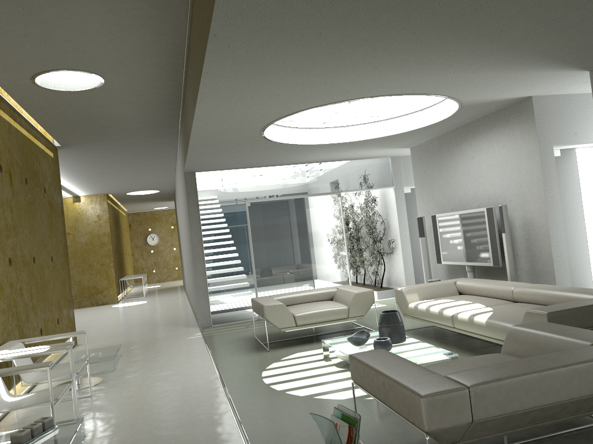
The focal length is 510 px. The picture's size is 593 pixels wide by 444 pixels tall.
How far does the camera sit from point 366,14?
321cm

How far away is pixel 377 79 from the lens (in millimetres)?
4639

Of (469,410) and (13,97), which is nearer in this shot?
(469,410)

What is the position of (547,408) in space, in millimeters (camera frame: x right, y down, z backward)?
(1244, 925, -2545)

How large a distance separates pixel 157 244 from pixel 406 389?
71.8 feet

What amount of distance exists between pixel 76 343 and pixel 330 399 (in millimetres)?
5840

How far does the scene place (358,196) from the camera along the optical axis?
1066cm

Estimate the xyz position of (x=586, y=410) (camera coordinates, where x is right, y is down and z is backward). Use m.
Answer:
(1.54, 1.00, -2.72)

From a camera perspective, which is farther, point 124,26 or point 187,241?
point 187,241

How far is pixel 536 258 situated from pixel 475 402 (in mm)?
4347

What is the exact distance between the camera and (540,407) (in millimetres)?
2512

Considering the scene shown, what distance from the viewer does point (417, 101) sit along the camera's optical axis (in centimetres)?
681

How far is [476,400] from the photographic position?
7.95 feet

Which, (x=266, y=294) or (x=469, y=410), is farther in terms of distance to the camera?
(x=266, y=294)

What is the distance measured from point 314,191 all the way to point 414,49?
560 centimetres

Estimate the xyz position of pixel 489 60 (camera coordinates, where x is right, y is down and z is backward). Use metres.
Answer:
(1.67, -1.40, -4.44)

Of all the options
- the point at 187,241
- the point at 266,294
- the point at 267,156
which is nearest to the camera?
the point at 267,156

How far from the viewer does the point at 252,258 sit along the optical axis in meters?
9.06

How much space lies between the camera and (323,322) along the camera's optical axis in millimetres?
6522

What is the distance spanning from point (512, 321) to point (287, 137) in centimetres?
398

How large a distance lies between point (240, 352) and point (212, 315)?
253 cm

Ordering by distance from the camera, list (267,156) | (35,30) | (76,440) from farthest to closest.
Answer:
1. (267,156)
2. (35,30)
3. (76,440)

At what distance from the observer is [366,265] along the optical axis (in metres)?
10.8
